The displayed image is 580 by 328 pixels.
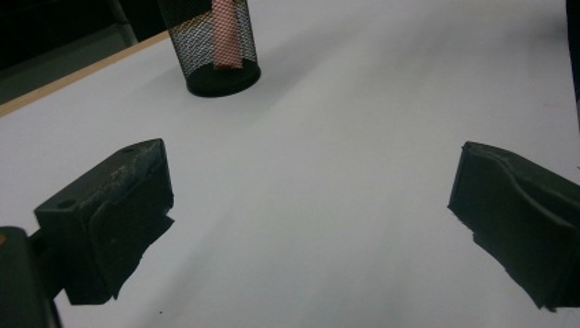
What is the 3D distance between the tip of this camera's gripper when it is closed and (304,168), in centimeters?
10.1

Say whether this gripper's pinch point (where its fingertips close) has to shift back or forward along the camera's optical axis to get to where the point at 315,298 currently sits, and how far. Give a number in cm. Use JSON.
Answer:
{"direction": "forward", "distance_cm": 3.1}

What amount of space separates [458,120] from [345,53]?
0.17 meters

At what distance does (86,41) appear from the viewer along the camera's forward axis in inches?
58.91

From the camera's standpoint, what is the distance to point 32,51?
4.432 feet

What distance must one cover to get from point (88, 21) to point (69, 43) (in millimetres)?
147

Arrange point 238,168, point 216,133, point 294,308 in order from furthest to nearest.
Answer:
point 216,133, point 238,168, point 294,308

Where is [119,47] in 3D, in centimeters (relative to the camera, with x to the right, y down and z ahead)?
(-94.1, -64.7, 162.8)

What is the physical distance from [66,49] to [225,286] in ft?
5.83

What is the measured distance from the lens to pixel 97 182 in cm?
6.7

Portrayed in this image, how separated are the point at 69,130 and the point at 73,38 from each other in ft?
5.11

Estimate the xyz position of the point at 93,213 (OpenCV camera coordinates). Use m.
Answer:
(-0.041, 0.010, 0.062)

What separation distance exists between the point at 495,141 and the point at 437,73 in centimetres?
11.4

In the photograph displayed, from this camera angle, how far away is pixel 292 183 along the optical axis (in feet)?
0.67

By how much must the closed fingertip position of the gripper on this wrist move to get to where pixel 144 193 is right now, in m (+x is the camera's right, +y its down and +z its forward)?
(-0.048, 0.006, -0.033)

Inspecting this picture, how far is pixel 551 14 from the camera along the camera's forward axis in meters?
0.38

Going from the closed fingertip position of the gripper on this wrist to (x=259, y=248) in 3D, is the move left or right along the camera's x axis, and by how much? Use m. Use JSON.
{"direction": "left", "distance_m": 0.027}

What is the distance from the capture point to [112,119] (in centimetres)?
29.9

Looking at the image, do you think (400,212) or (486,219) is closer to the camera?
(486,219)

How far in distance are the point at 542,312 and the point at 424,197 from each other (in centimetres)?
7.4

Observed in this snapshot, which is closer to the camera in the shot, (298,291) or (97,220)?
(97,220)

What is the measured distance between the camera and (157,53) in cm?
42.5

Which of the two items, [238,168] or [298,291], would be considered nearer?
[298,291]

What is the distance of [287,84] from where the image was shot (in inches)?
12.25

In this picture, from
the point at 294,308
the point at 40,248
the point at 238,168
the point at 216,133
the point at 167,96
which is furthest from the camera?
the point at 167,96

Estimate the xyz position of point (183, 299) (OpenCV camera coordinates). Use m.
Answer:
(-0.054, 0.069, 0.150)

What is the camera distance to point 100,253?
6.3 centimetres
